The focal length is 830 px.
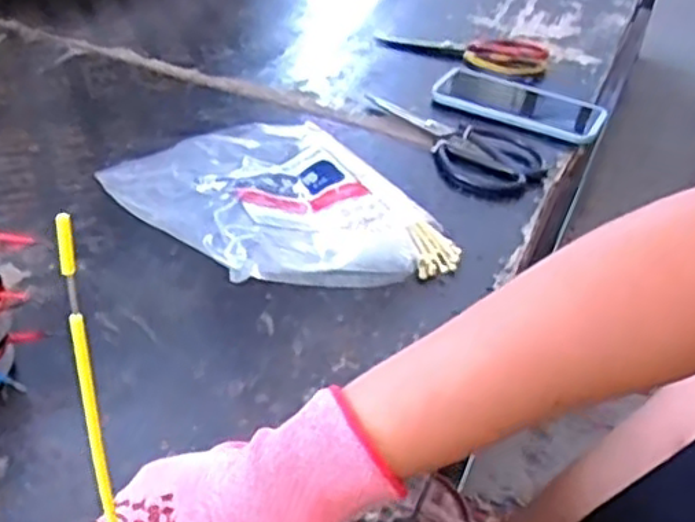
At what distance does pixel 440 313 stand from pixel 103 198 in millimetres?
283

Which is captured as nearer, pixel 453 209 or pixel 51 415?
pixel 51 415

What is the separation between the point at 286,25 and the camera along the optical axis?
3.305 feet

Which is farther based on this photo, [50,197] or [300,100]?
[300,100]

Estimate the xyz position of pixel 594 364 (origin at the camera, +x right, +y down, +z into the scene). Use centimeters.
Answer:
(9.2, 3.9, 30.8)

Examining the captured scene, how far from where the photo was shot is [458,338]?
31.9 centimetres

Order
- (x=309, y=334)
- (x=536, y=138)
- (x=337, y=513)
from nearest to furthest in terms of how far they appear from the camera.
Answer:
1. (x=337, y=513)
2. (x=309, y=334)
3. (x=536, y=138)

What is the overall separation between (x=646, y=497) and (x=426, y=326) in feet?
0.631

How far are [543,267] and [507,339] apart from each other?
3.7 cm

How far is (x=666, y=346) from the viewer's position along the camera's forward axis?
12.37 inches

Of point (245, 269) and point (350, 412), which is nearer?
point (350, 412)

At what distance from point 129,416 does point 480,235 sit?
30.4cm

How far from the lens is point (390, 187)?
662mm

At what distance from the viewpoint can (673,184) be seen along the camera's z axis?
184.9 centimetres

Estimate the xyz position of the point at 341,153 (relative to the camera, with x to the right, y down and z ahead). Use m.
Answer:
(-0.005, -0.092, 0.703)

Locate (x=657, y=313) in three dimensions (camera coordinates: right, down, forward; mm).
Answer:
(116, 20, 307)

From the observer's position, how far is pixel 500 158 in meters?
0.746

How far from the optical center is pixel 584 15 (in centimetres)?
105.7

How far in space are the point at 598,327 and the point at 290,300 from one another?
0.970ft

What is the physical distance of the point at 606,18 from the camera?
105.6 cm

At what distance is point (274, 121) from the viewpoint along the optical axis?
2.520 feet

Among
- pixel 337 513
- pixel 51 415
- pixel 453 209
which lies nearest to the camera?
pixel 337 513

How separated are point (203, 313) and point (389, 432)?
29.4cm
